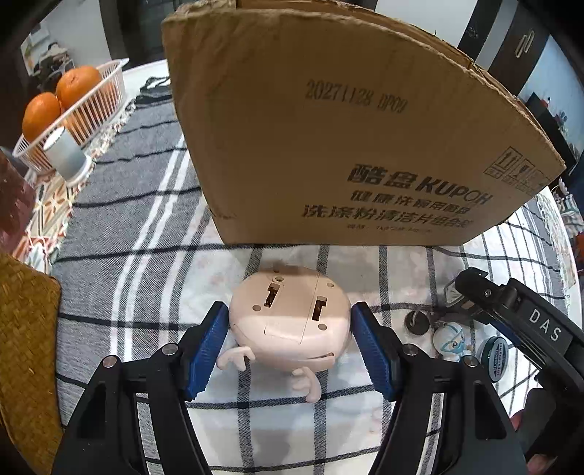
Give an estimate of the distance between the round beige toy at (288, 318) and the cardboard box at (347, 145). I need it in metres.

0.086

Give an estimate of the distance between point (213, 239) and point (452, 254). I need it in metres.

0.225

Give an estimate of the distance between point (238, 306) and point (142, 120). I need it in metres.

0.294

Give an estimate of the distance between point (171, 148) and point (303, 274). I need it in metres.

0.197

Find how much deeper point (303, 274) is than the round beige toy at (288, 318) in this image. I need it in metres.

0.021

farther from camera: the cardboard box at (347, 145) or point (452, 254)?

point (452, 254)

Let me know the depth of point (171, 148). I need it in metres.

0.202

